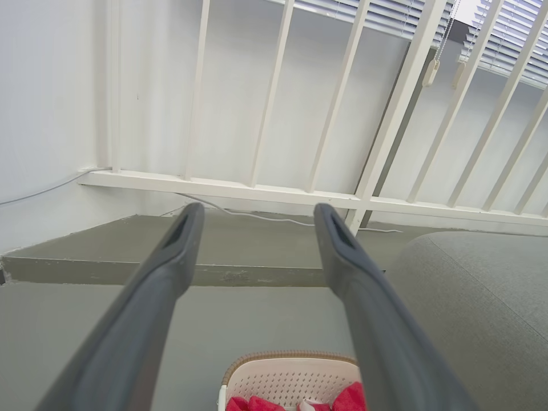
### pixel 347,287 or pixel 23,394 nearer to camera
[a] pixel 347,287
[b] pixel 23,394
[a] pixel 347,287

### pixel 462,35 or pixel 436,113 nearer to camera
[a] pixel 436,113
[b] pixel 462,35
[b] pixel 462,35

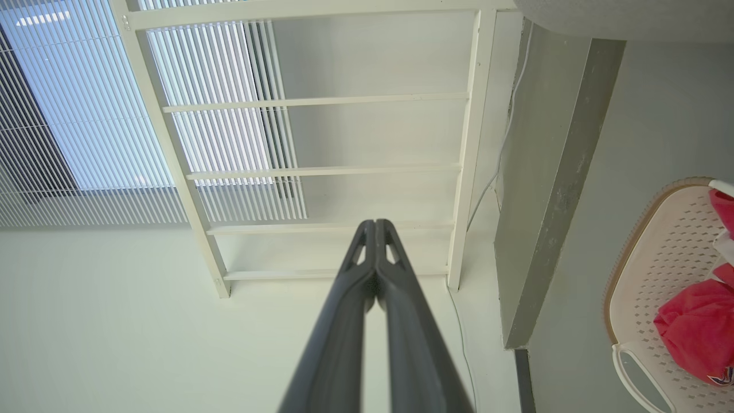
### pixel 335,48 or pixel 140,334 nearer to camera
[a] pixel 140,334
[b] pixel 335,48
[b] pixel 335,48

### pixel 601,66 or pixel 673,376 nearer to camera
[a] pixel 673,376
[b] pixel 601,66
[a] pixel 673,376

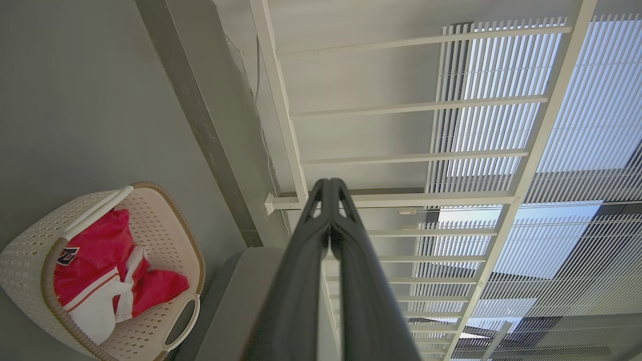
### pixel 469,162 or pixel 83,104 nearer to camera
[a] pixel 469,162
[b] pixel 83,104
[b] pixel 83,104

### pixel 54,329 or pixel 65,51 nearer to camera
[a] pixel 65,51
[b] pixel 54,329
[b] pixel 54,329

